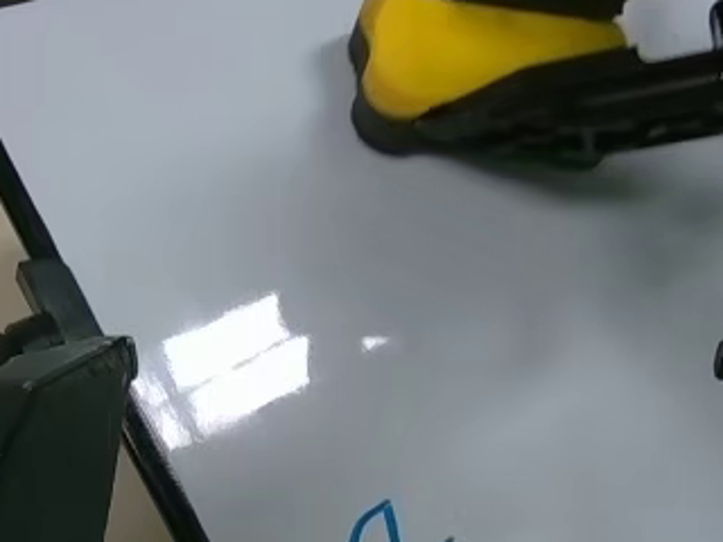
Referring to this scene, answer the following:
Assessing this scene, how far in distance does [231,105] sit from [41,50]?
0.040 meters

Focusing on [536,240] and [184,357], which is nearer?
[184,357]

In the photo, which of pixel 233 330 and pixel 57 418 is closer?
pixel 57 418

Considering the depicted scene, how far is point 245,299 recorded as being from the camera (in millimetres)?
182

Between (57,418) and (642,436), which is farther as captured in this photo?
(642,436)

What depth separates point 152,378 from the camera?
0.554 ft

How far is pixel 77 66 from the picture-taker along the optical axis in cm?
18.4

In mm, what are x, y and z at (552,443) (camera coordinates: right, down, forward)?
(43, 39, 200)

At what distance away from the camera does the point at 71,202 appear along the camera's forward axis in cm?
17.4

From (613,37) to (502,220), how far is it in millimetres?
51

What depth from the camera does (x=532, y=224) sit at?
219 mm

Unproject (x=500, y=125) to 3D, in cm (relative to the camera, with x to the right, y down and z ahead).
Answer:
(3.0, -3.1, 19.3)

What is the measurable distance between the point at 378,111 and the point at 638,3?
0.299 feet

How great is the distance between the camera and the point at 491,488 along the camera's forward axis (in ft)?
0.624

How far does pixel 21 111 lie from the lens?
0.176 metres

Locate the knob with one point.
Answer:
[41,337]

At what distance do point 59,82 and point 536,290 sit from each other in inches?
4.55

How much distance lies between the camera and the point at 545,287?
0.214m
